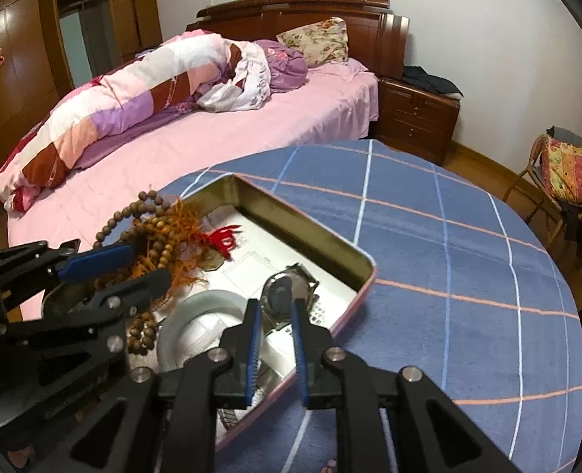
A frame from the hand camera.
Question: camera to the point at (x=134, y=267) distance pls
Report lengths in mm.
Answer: 152 mm or so.

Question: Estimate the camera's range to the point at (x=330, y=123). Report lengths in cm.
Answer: 89.1 cm from the camera.

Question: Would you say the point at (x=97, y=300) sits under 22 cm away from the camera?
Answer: yep

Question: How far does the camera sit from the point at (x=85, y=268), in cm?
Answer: About 11.6 cm.

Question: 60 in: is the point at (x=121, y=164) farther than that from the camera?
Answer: nope

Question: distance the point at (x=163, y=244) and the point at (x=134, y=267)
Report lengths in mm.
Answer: About 27 mm, straight-line.

